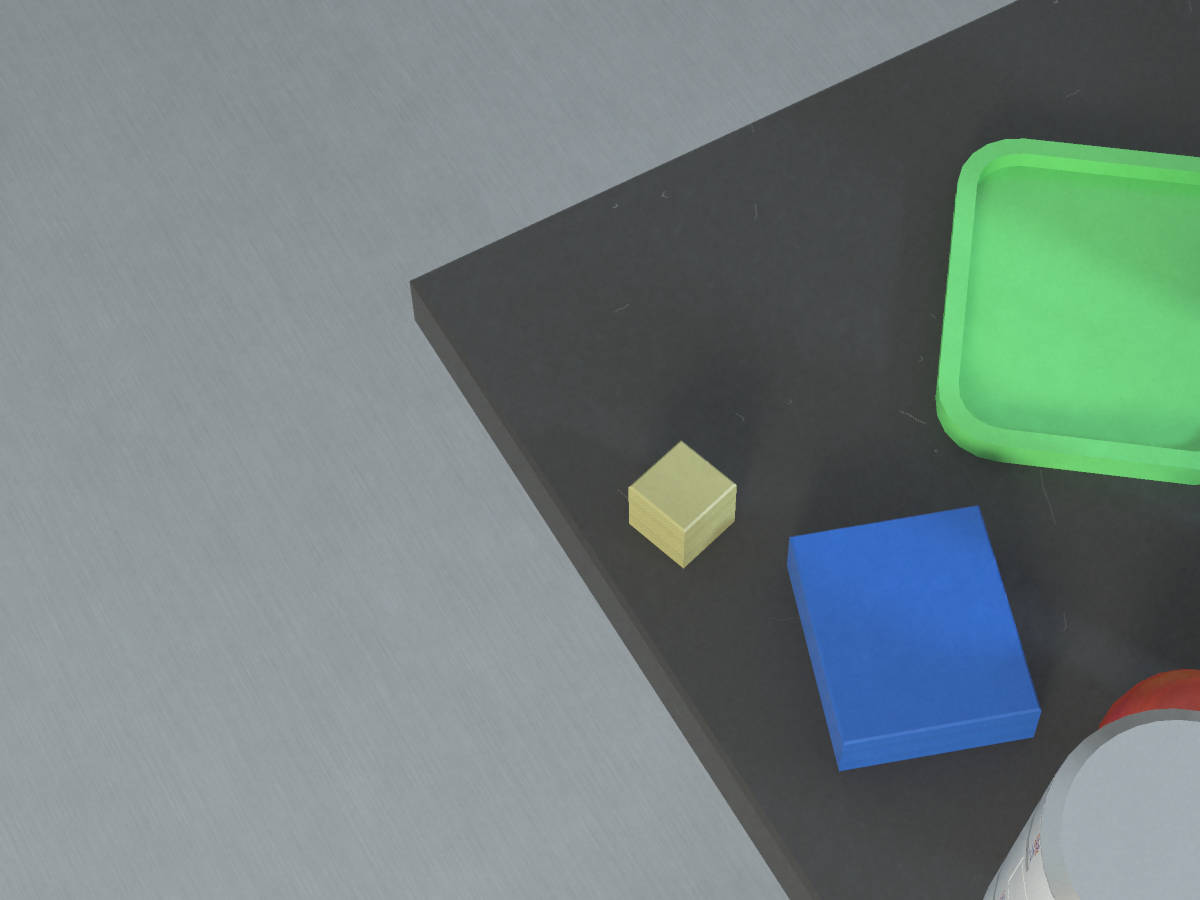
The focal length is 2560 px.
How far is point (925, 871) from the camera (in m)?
0.839
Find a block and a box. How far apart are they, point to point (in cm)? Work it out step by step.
Block: pixel (682, 504), depth ≈ 88.3 cm
Box: pixel (911, 638), depth ≈ 86.0 cm
Offset across the image ≈ 8.8 cm
Depth offset = 88.3 - 86.0 = 2.3 cm
Total distance = sqrt(offset across the image^2 + depth offset^2) = sqrt(8.8^2 + 2.3^2) = 9.1 cm
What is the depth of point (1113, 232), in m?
0.971
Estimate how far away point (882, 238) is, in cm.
97.5
